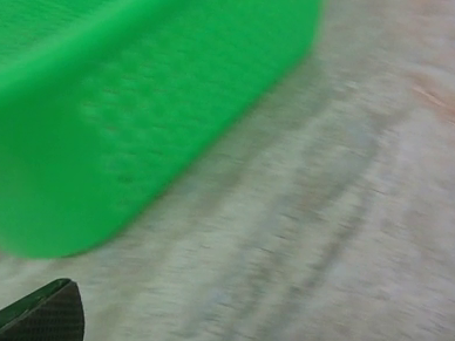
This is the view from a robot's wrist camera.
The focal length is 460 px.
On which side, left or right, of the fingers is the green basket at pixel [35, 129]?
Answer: left
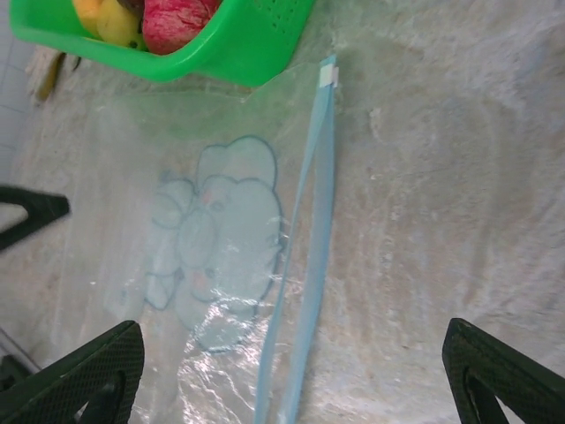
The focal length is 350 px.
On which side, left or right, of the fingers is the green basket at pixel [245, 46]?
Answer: left
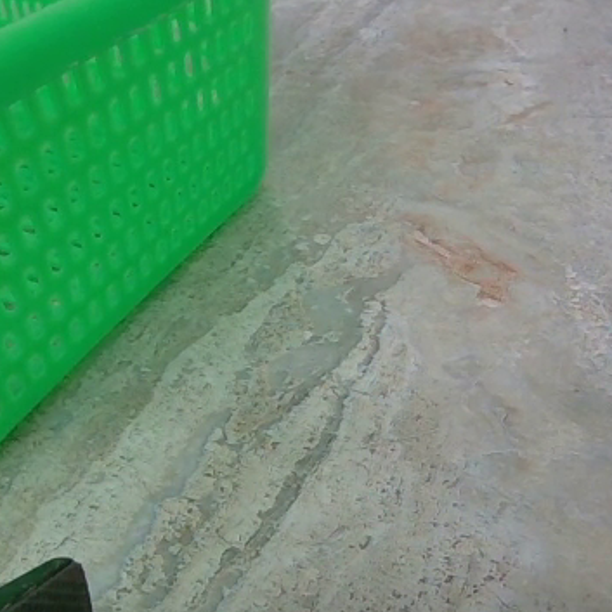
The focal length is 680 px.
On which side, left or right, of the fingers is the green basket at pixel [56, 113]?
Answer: left
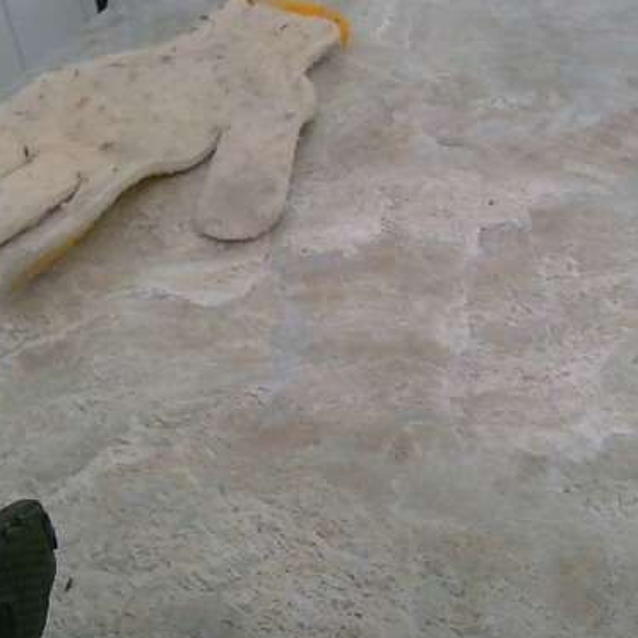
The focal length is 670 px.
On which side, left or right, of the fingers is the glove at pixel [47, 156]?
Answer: left
